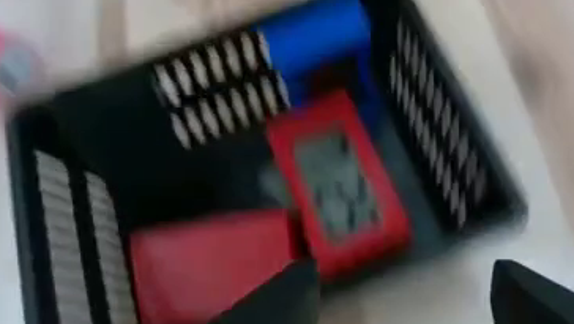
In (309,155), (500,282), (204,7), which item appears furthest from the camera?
(204,7)

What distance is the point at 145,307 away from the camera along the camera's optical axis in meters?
0.189

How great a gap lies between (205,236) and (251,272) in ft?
0.075

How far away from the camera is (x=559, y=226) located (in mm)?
188

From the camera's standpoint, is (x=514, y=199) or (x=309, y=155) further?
(x=309, y=155)

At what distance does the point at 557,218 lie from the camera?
0.621 feet

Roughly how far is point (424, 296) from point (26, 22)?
255 mm

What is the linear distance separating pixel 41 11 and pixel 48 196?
5.97 inches

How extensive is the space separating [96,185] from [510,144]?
172 mm

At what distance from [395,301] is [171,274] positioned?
8.4 cm

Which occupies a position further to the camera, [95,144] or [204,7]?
[204,7]

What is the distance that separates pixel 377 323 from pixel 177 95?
117 millimetres

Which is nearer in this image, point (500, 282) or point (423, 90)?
point (500, 282)

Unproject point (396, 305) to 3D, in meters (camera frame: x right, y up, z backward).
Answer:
(0.042, -0.055, -0.191)

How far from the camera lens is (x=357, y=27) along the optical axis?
17.4 cm

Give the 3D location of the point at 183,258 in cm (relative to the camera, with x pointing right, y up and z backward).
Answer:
(-3.7, -3.5, -19.2)

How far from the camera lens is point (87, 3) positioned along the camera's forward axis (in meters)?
0.298

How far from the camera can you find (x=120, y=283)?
204 millimetres

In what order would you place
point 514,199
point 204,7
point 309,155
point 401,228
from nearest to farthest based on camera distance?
point 514,199, point 401,228, point 309,155, point 204,7

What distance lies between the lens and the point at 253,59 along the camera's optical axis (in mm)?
202

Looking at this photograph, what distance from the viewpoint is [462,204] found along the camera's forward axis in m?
0.180

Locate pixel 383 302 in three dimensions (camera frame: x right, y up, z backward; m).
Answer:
(0.038, -0.054, -0.192)

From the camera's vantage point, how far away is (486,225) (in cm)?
14.4
